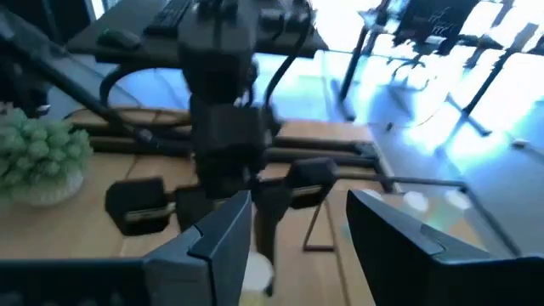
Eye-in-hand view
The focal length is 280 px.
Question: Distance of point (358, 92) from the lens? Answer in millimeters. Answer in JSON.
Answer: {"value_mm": 3003}

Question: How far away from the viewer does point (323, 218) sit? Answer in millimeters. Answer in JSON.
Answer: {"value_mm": 529}

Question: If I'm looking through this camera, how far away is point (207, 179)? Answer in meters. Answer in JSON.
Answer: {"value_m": 0.225}

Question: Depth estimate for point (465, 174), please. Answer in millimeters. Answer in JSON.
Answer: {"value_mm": 2151}

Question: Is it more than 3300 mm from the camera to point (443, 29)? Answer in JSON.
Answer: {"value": false}

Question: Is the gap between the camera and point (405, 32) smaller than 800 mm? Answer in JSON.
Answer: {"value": false}

